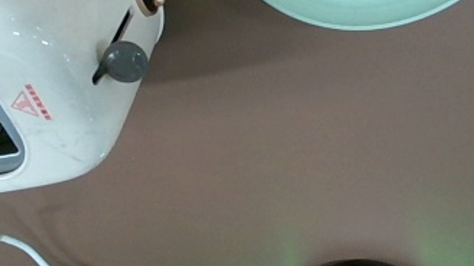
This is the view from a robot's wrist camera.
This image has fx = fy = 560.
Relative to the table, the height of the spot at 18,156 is 157 millimetres.
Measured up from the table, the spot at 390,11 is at 21 millimetres.
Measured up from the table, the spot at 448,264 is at 0 millimetres.
